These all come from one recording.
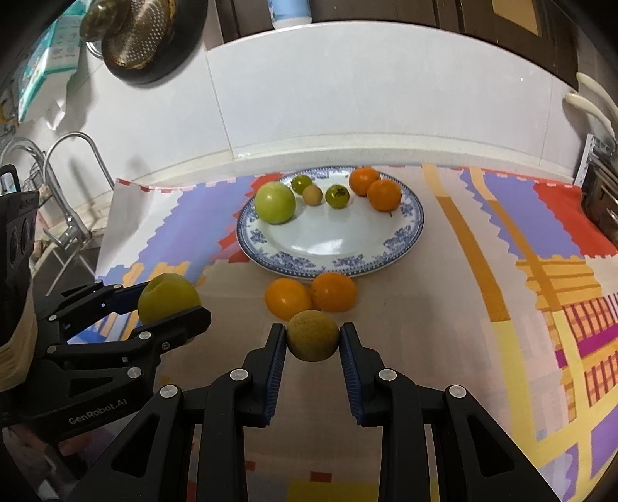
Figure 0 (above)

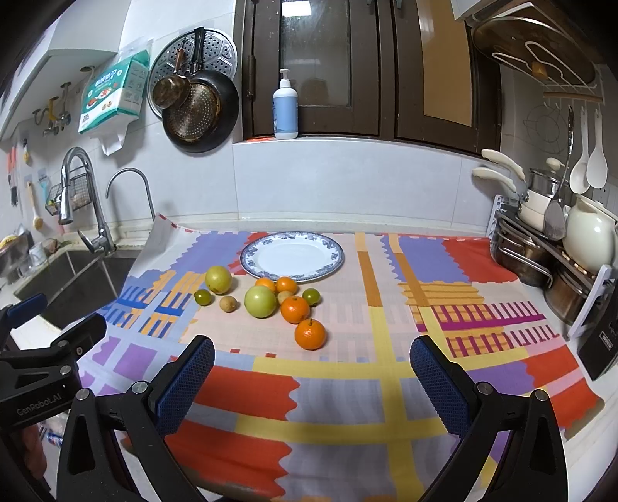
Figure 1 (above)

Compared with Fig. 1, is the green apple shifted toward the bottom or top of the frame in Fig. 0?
top

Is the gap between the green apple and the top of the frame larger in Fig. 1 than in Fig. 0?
yes

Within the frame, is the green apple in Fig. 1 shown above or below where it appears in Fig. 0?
below

